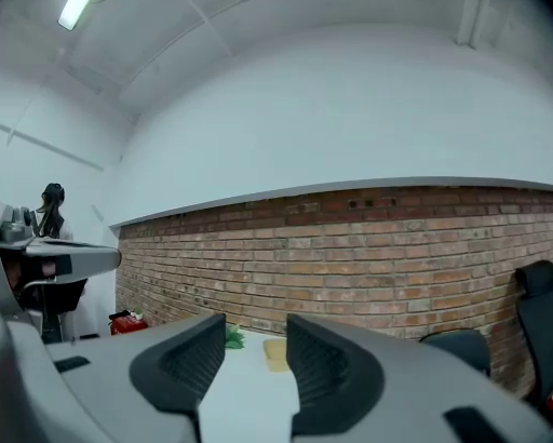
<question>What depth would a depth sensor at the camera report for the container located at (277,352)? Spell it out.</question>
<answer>fifty-one centimetres</answer>
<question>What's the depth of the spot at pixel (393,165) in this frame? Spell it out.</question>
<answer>fifty-eight centimetres</answer>
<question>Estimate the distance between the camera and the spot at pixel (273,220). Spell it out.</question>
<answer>eighty-three centimetres</answer>
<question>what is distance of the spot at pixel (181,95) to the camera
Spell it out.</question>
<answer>one hundred thirty-one centimetres</answer>
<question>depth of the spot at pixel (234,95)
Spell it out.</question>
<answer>ninety-eight centimetres</answer>
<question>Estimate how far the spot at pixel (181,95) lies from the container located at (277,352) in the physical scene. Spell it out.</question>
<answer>two hundred twenty-one centimetres</answer>
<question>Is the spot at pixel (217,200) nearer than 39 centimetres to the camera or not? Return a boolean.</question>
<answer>false</answer>
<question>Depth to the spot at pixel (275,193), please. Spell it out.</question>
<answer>seventy-five centimetres</answer>
